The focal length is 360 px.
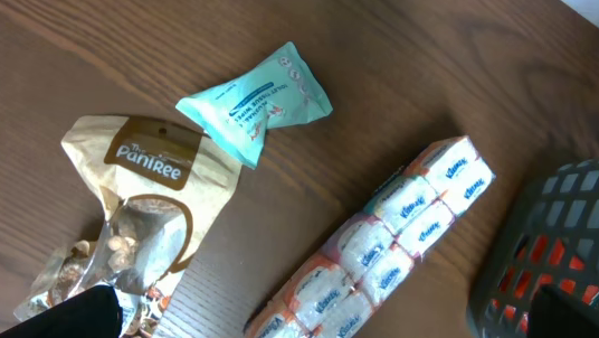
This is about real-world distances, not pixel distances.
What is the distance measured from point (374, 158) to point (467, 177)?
97mm

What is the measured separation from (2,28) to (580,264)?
0.537 meters

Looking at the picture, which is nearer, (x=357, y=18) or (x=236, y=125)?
(x=236, y=125)

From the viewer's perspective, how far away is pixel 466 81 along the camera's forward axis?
411 mm

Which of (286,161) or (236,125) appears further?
(286,161)

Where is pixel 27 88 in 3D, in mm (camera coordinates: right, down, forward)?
(-254, -74, 333)

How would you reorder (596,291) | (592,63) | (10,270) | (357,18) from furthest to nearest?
(592,63)
(357,18)
(10,270)
(596,291)

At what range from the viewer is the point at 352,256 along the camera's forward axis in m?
0.307

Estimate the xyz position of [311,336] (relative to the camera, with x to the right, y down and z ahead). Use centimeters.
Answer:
(0.9, 13.6, 29.0)

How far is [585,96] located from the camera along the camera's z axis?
17.19 inches

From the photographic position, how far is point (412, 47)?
0.403 meters

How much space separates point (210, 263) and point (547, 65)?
0.441m

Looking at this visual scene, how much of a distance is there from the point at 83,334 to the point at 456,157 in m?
0.307

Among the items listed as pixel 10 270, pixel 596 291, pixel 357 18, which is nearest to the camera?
pixel 596 291

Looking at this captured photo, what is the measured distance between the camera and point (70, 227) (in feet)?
1.086

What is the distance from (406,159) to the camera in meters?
0.392

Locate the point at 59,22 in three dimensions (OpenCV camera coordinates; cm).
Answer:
(-22.8, -13.9, 34.2)

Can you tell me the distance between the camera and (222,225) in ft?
1.166

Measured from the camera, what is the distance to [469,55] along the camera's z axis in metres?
0.414

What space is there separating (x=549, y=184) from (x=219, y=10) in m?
0.380

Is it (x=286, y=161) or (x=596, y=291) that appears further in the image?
(x=286, y=161)

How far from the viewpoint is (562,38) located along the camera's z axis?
437mm

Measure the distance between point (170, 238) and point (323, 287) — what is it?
0.148 meters
